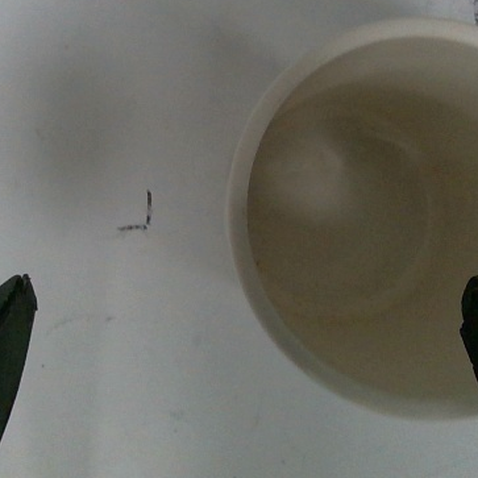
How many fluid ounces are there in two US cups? There are 16 US fluid ounces in two US cups.
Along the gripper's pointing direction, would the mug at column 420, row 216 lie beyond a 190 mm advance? no
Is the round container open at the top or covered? Open at the top
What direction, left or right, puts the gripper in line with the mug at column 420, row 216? right
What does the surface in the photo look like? It is a plain whitish surface with a few dark marks and small specks on it.
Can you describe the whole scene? A pale, round, cup-like container is seen from above on the right, over a whitish surface. A small black corner-shaped mark is drawn to the left of it. The dark tips of the gripper show at the left and right edges of the photo.
